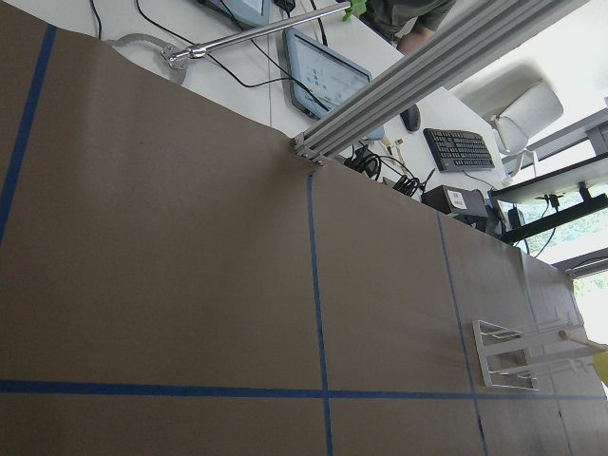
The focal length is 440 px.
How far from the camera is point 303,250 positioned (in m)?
0.661

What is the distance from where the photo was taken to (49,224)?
1.418 ft

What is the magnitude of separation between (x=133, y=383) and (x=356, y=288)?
382 mm

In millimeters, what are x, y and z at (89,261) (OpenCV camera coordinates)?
(-216, 31, 445)

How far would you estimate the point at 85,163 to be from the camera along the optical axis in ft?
1.572

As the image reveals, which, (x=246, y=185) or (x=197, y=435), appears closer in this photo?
(x=197, y=435)

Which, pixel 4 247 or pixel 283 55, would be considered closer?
pixel 4 247

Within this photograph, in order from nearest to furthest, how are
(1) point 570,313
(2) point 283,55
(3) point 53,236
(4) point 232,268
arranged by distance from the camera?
(3) point 53,236 < (4) point 232,268 < (2) point 283,55 < (1) point 570,313

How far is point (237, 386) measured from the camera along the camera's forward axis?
0.507 m

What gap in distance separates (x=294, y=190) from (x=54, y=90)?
1.139 ft

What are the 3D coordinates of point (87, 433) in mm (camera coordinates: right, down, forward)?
(-192, 180, 390)

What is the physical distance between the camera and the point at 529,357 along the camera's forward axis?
1044mm

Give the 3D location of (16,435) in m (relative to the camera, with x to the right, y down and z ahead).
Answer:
(-0.233, 0.166, 0.355)

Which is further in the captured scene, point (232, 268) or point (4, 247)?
point (232, 268)

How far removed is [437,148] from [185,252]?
1031mm

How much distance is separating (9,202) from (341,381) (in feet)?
1.490

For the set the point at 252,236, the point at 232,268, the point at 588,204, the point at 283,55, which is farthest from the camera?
the point at 588,204

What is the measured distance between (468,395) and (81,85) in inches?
31.60

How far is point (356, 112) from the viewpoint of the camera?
643 millimetres

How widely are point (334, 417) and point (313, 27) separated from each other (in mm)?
943

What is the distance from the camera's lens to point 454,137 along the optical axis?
4.847 feet

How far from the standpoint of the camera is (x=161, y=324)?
472 mm

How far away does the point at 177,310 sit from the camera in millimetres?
490
